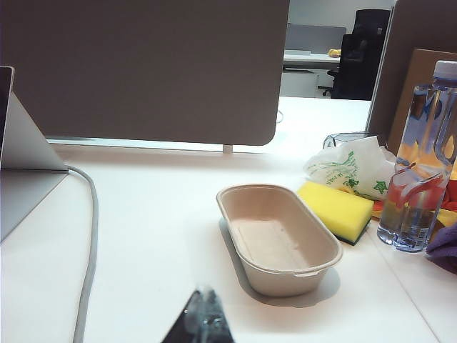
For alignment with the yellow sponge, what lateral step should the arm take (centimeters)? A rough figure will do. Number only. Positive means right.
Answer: +15
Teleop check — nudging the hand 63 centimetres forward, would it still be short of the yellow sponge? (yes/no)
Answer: no
